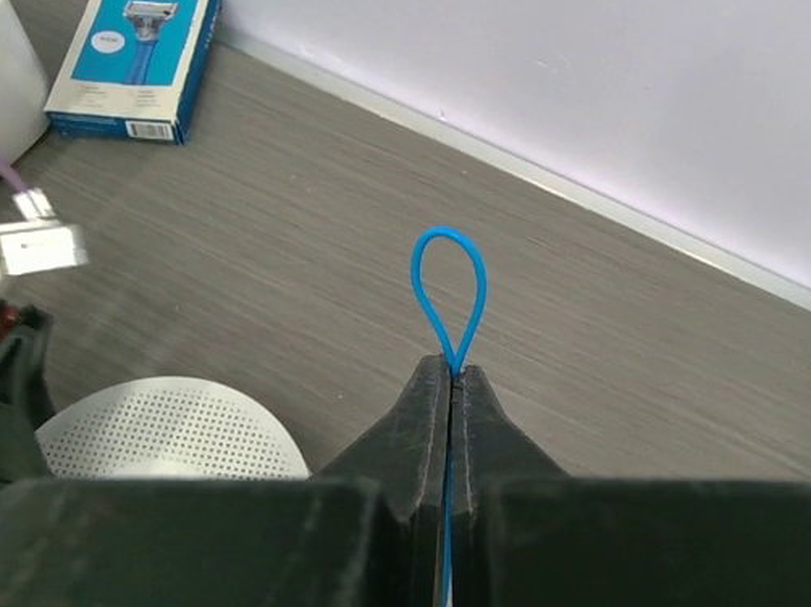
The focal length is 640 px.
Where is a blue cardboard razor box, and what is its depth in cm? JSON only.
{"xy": [128, 81], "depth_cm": 57.4}
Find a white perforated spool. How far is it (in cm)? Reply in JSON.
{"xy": [149, 428], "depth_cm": 39.8}
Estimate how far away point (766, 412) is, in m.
0.521
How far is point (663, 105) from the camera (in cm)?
51.7
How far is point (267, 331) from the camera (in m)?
0.509
